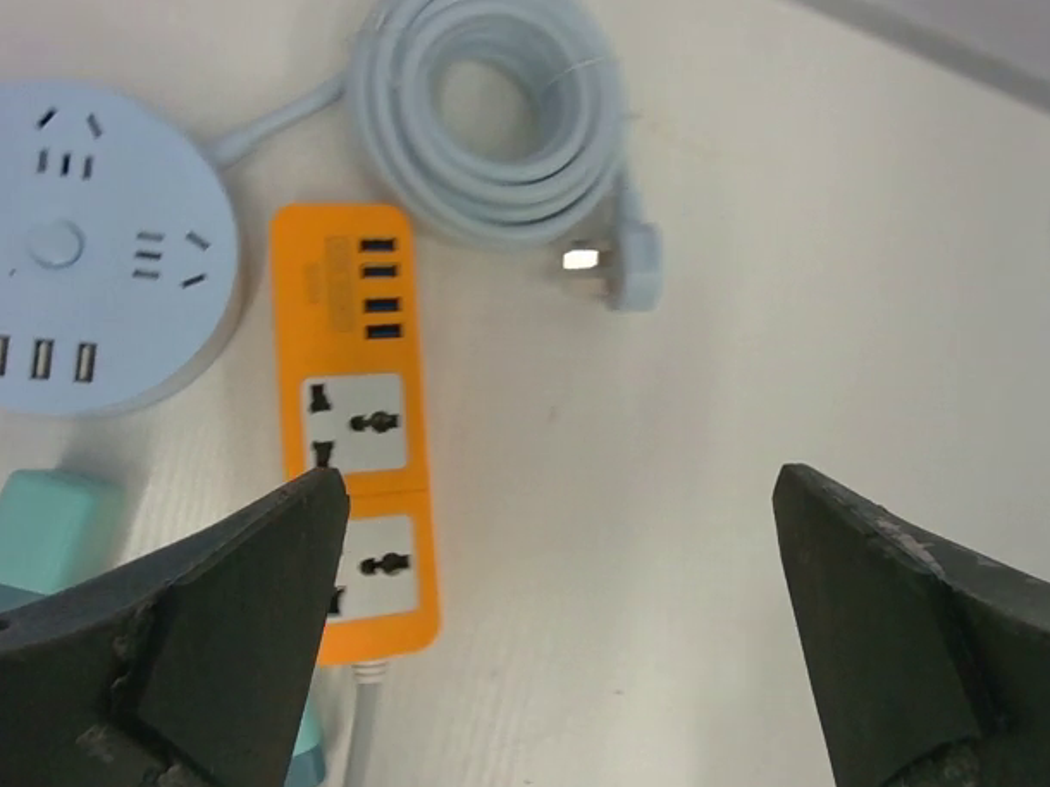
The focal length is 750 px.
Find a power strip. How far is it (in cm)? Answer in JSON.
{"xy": [341, 257], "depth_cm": 26.0}
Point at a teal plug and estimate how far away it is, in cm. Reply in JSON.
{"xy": [49, 536], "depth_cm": 21.9}
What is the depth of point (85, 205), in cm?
23.5
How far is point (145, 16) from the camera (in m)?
0.272
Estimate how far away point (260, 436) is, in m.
0.274
